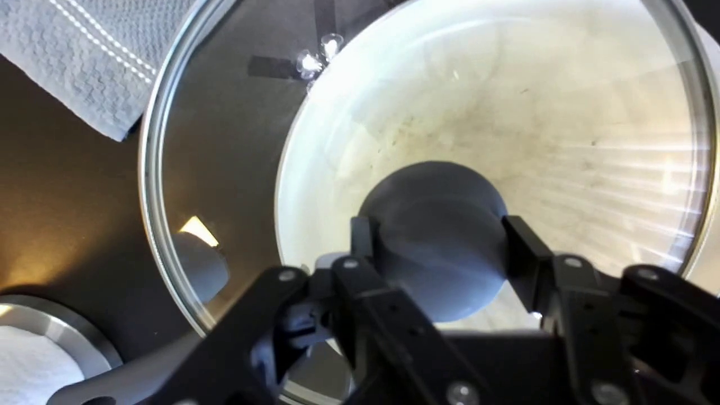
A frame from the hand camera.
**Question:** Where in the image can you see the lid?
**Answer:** (219, 152)

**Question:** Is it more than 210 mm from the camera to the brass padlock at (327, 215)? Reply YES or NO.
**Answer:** No brass padlock in view, so I can't say.

